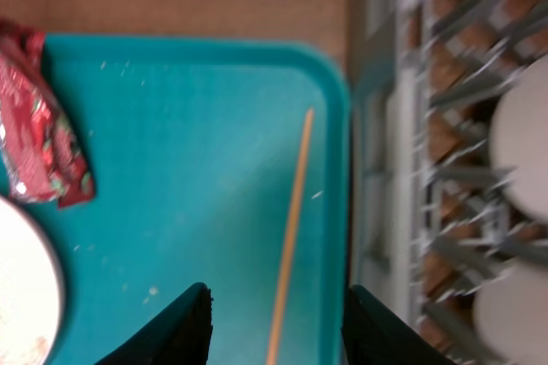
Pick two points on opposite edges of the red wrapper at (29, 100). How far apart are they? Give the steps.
Real span ≈ 12.5 cm
Endpoints: (11, 23), (54, 199)
Span in the image = √((54 − 11)² + (199 − 23)²) = 181 px
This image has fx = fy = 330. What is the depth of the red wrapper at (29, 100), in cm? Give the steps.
Depth = focal length × real span ÷ span in the image = 330 × 12.5 ÷ 181 = 22.8 cm
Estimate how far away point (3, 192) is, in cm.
26.2
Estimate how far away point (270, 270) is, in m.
0.27
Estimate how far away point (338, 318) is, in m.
0.25
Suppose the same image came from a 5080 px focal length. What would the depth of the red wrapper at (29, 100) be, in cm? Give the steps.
Depth = focal length × real span ÷ span in the image = 5080 × 12.5 ÷ 181 = 350.8 cm
